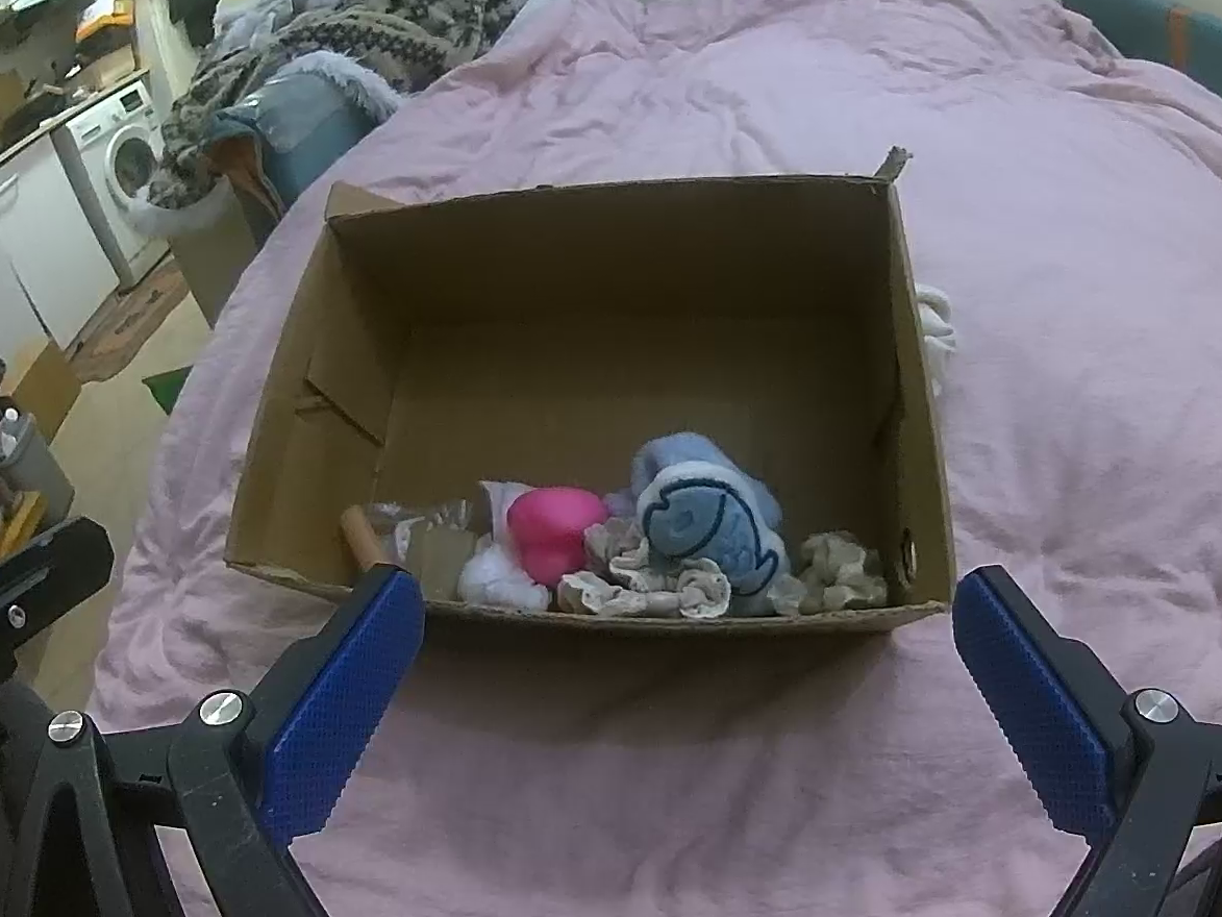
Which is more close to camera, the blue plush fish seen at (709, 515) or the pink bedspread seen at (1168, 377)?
the blue plush fish
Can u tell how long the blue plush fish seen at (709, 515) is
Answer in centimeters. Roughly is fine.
8 centimeters
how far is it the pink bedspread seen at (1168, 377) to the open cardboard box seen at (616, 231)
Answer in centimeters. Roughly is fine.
37 centimeters
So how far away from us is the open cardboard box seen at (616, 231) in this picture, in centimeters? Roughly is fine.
30 centimeters
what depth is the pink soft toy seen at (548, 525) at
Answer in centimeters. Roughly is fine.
27 centimeters
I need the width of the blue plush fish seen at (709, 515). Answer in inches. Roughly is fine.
2 inches
